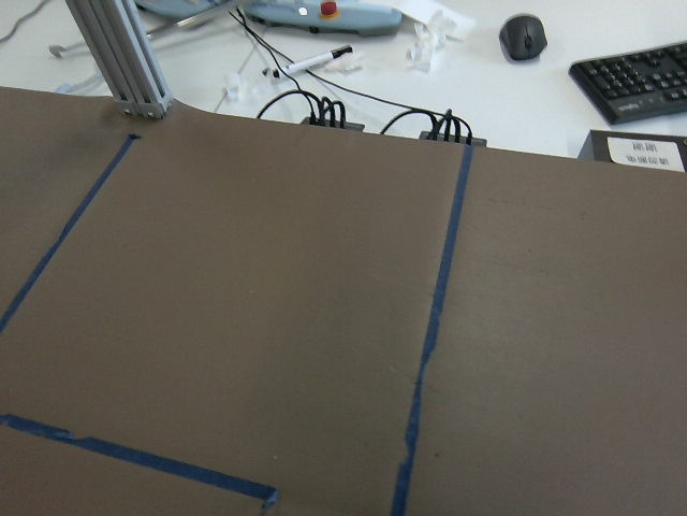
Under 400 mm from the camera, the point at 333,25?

No.

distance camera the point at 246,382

42.1 cm.

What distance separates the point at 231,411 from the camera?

40.8 cm.

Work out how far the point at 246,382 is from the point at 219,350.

4.0 cm.

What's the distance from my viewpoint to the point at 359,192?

53.4 cm.

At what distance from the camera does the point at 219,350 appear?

43.9 cm.

